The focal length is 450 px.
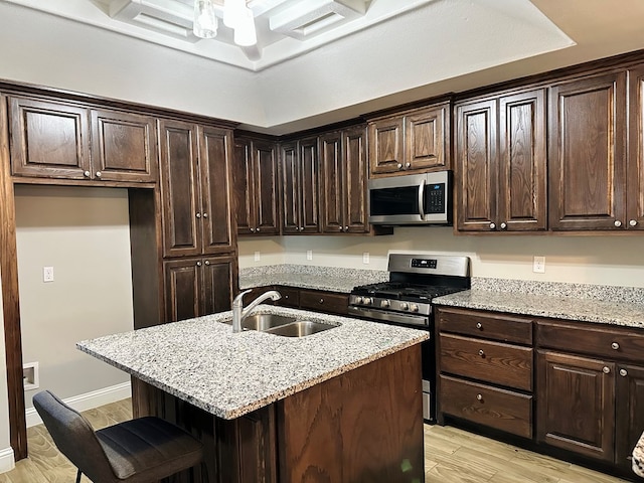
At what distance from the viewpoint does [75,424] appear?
1489 mm

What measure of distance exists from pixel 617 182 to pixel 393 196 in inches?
60.1

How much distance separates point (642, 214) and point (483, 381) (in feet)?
4.52

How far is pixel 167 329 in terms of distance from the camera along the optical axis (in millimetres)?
2467

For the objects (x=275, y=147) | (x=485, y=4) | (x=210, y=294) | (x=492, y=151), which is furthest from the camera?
(x=275, y=147)

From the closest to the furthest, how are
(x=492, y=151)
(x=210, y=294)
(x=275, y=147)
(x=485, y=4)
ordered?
(x=485, y=4), (x=492, y=151), (x=210, y=294), (x=275, y=147)

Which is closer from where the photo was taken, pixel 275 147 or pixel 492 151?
pixel 492 151

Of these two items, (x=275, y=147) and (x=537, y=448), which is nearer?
(x=537, y=448)

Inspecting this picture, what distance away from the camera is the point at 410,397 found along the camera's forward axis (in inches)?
85.0

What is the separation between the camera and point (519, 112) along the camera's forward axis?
118 inches

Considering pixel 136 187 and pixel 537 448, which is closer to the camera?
pixel 537 448

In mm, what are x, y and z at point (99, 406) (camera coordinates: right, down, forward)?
(-1841, 1359, 3742)

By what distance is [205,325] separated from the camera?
2.53 meters

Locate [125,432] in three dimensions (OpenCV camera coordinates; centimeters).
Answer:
(-81, 79, 187)

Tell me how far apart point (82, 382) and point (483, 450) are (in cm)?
309

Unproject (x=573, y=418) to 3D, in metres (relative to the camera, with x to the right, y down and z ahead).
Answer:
(1.46, 1.02, 2.63)

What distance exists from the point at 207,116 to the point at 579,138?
9.13 feet

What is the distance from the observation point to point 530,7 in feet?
7.57

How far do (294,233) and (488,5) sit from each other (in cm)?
275

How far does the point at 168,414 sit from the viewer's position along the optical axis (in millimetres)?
2125

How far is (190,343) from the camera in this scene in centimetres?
214

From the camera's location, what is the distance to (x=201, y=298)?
3850 mm

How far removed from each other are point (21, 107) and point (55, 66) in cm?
34
